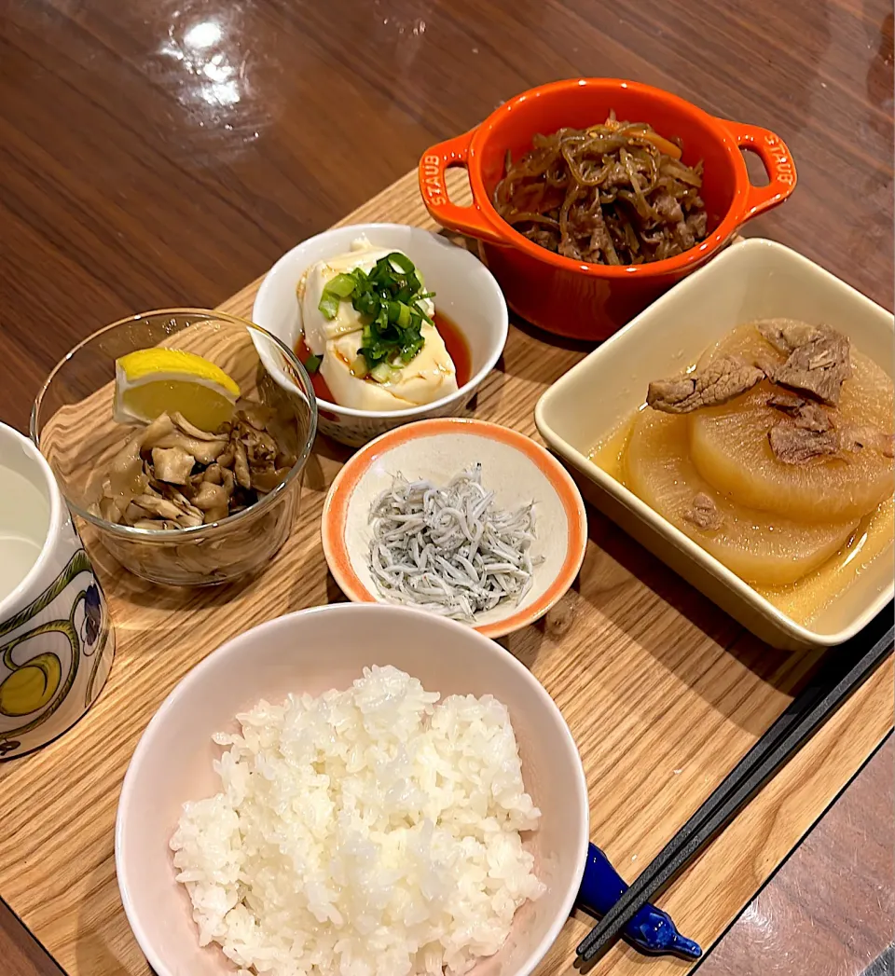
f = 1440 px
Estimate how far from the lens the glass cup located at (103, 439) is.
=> 465 mm.
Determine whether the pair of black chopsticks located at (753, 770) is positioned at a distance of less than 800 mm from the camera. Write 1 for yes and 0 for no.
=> 1
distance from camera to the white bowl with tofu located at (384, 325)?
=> 480 mm.
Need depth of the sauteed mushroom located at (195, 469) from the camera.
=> 447 mm.
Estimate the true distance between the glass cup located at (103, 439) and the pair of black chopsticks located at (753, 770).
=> 228 mm.
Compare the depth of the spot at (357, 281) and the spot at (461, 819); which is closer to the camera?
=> The spot at (461, 819).
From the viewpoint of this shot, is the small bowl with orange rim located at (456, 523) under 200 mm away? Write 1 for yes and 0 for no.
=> 0
